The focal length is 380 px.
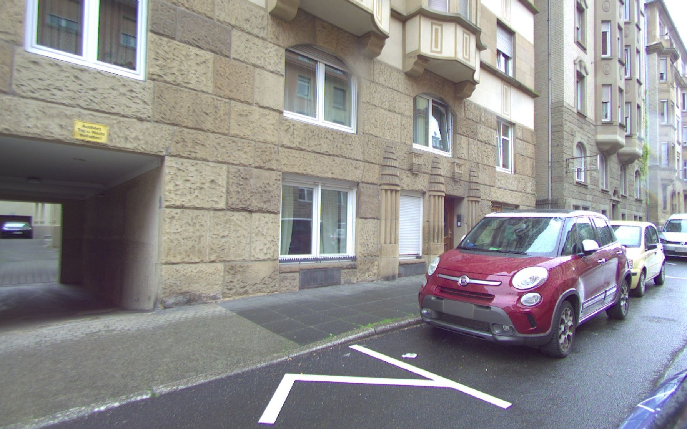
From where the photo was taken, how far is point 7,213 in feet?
105

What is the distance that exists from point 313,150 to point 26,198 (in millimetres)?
10266

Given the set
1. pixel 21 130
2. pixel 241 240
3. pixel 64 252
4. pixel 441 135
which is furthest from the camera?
pixel 64 252

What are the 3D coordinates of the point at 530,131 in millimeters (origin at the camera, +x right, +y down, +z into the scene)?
(6965, -2986, 14238)

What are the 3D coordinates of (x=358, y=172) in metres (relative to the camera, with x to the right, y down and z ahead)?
(0.34, -0.89, 8.45)

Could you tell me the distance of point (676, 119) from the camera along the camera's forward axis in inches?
1221

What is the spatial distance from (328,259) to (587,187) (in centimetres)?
1586

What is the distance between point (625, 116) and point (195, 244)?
75.5ft

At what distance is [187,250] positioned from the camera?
238 inches

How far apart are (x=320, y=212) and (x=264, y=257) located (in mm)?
1611

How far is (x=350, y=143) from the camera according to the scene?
832 centimetres

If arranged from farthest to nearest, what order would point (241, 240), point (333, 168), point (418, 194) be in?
point (418, 194)
point (333, 168)
point (241, 240)

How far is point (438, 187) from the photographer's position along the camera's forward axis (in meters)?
10.2

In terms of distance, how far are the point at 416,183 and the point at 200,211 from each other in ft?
18.4

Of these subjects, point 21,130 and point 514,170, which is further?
point 514,170

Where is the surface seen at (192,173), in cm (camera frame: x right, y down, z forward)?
(-242, -63, 613)

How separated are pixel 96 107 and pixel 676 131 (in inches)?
1540

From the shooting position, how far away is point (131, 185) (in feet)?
24.7

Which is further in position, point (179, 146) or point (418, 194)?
point (418, 194)

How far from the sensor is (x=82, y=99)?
17.0 ft

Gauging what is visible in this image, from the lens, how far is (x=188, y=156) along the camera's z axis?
239 inches

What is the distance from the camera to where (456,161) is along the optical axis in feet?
35.6

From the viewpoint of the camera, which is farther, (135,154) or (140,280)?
(140,280)
